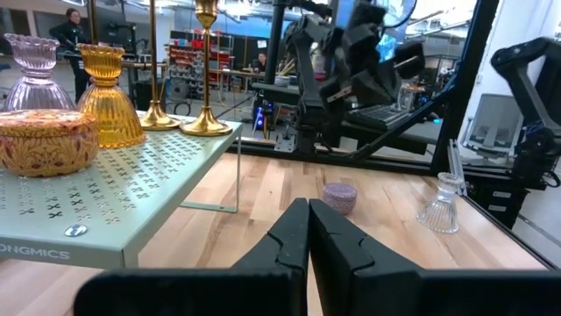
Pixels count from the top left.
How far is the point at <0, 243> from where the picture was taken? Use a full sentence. The camera depth at the point at <0, 243> is 14.7 cm.
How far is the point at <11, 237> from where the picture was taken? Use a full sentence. The camera depth at the point at <11, 237> is 14.8 cm.
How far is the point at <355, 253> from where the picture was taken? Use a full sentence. The camera depth at the point at <355, 253> is 6.4 cm.
